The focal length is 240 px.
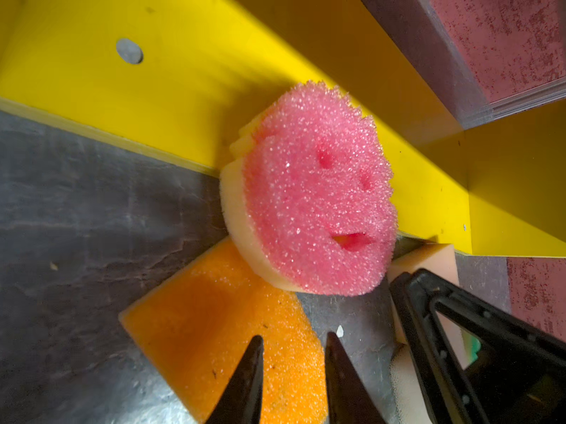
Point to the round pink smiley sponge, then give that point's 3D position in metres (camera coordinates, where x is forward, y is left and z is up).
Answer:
(317, 191), at (0.108, -0.016, 0.009)

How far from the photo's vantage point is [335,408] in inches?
2.86

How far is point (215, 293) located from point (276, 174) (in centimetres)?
5.9

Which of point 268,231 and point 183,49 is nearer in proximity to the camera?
point 268,231

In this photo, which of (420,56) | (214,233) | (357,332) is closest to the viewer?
(214,233)

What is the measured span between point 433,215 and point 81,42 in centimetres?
32.8

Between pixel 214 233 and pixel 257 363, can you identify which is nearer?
pixel 257 363

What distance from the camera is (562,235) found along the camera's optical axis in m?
0.279

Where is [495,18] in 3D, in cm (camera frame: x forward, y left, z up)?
(43.2, -40.5, 34.5)

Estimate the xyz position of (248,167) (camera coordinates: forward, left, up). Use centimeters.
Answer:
(9.7, 1.4, 1.7)

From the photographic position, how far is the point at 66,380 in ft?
0.308

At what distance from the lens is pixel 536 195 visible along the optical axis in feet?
0.993

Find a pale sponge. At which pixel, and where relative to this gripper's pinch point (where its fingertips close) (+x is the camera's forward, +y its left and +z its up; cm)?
(432, 257), offset (13.6, -14.5, 0.8)

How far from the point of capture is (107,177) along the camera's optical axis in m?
0.108

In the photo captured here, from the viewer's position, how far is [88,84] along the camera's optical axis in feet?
0.322

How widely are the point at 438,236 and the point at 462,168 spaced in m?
0.153

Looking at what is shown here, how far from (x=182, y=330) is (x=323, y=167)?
0.293ft

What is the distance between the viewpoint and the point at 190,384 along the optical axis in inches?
3.98

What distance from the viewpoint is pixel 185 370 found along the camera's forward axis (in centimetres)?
10.0

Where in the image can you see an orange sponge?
[222, 322]
